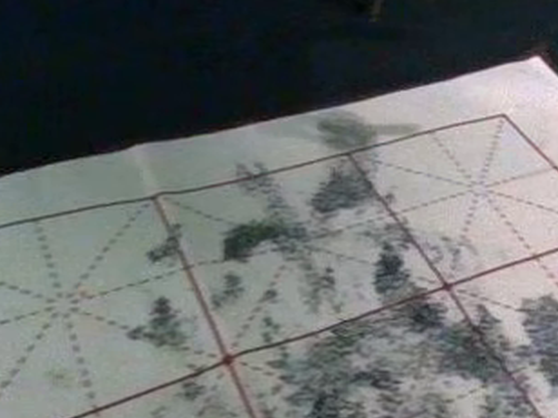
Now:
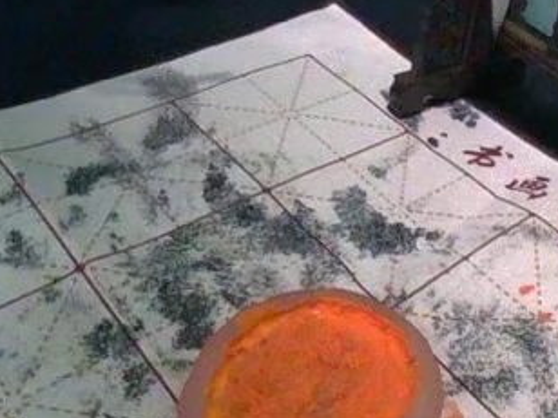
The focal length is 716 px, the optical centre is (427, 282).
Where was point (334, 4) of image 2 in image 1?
[537, 57]
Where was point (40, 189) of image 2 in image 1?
[196, 247]
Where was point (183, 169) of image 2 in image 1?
[354, 243]
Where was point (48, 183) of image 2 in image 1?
[204, 241]
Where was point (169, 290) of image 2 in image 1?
[325, 407]
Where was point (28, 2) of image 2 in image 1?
[210, 16]
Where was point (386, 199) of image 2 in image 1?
out of view
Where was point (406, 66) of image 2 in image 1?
out of view
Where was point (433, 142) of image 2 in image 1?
out of view
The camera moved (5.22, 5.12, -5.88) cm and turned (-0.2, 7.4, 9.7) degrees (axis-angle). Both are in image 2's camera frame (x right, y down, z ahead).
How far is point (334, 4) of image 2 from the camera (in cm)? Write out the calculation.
In image 1: (537, 57)
Lens distortion: small
With the camera's turn undone = (537, 57) rotated by (0.2, -7.4, -9.7) degrees = (405, 49)
Parallax in x = 405 - 334 = 71 px
Pixels from centre = 405 - 427 = -22 px
Depth = (focal length · move right - pixels from centre · move ahead) / parallax = (716 · 5.22 - (-22) · (-5.88)) / 71 = (3737.52 - 129.36) / 71 = 3608.16 / 71 = 50.8 cm
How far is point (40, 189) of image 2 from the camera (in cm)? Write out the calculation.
In image 1: (196, 247)
Lens distortion: small
With the camera's turn undone = (196, 247) rotated by (0.2, -7.4, -9.7) degrees = (86, 292)
Parallax in y = 292 - 189 = 103 px
Pixels from centre = 292 - 282 = 10 px
Depth = (focal length · move down - pixels from centre · move ahead) / parallax = (716 · 5.12 - 10 · (-5.88)) / 103 = (3665.92 - (-58.8)) / 103 = 3724.72 / 103 = 36.2 cm
